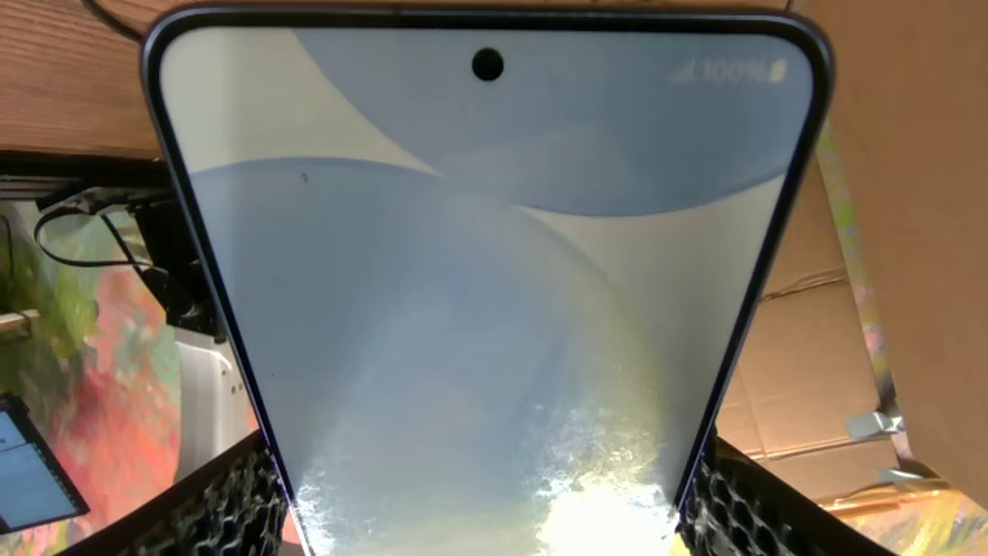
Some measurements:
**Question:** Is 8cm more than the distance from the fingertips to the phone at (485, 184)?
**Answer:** Yep

